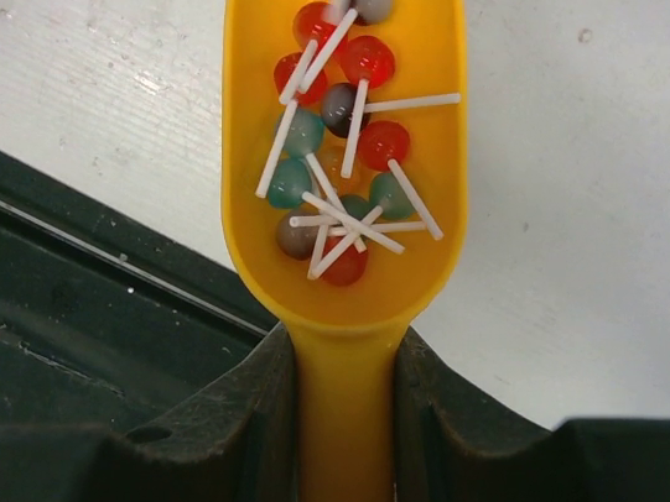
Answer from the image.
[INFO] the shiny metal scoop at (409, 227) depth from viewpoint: Not found
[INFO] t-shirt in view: False
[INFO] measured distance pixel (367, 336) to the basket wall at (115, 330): Not found
